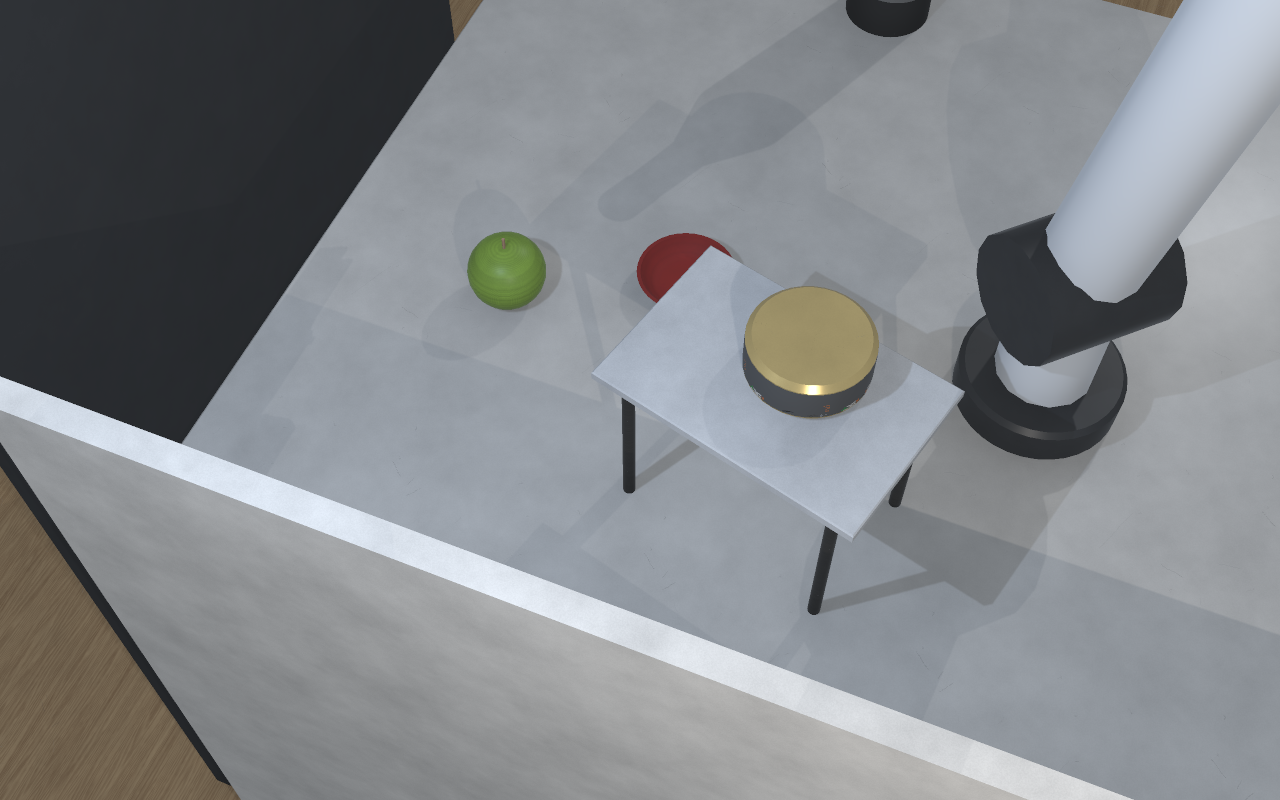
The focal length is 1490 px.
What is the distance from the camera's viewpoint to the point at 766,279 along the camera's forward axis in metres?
1.013

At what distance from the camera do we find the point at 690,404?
95.7 cm

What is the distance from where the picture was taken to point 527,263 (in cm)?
114.5

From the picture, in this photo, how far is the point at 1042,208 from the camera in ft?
4.073

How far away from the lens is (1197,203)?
87.8 cm

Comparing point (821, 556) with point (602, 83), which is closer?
point (821, 556)

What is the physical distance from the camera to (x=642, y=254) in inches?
46.94

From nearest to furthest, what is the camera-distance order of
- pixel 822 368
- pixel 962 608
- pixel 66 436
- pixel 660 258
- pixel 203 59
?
pixel 66 436 → pixel 822 368 → pixel 962 608 → pixel 660 258 → pixel 203 59

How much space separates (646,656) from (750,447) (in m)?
0.191

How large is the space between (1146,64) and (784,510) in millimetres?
409

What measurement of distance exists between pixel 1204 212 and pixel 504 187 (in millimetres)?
582

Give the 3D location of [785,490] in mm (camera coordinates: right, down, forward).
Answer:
(90, 56, 922)

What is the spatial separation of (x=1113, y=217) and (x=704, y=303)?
266 millimetres

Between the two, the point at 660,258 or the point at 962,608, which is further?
the point at 660,258

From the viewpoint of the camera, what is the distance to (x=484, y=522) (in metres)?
1.077

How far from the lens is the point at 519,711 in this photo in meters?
0.944

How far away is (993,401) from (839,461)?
0.212 m

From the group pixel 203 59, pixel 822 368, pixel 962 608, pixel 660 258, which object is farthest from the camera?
pixel 203 59

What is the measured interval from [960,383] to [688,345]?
246 millimetres

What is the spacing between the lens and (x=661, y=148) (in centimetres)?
127.8

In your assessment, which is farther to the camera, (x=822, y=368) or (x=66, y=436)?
(x=822, y=368)

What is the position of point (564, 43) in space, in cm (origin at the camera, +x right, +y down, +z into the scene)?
(-6.8, -32.2, 134.9)

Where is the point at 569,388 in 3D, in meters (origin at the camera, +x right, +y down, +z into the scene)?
(-0.054, -0.009, 1.142)
